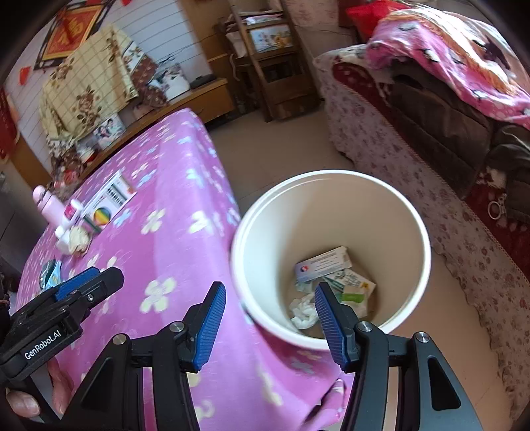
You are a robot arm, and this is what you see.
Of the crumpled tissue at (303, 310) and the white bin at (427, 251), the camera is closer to the white bin.
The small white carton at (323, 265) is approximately 1.9 inches in width.
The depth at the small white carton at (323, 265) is 17.3 inches.
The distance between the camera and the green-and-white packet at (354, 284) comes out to 15.9 inches.
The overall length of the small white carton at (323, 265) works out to 5.0 inches.
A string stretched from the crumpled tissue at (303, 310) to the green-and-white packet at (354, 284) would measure 4.9 inches.
